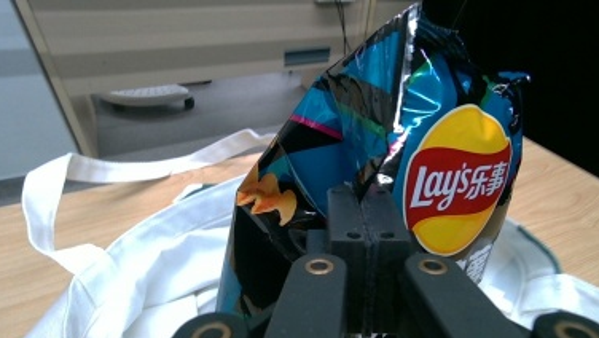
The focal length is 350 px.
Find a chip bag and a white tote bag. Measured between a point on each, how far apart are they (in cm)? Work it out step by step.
Chip bag: pixel (403, 123), depth ≈ 11.0 cm
White tote bag: pixel (142, 286), depth ≈ 23.4 cm
Difference in the image plane ≈ 17.1 cm
Depth difference = 23.4 - 11.0 = 12.4 cm
Distance = sqrt(difference in the image plane^2 + depth difference^2) = sqrt(17.1^2 + 12.4^2) = 21.1 cm
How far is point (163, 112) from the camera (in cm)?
174.0
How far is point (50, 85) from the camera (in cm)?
106.8
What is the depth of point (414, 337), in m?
0.071
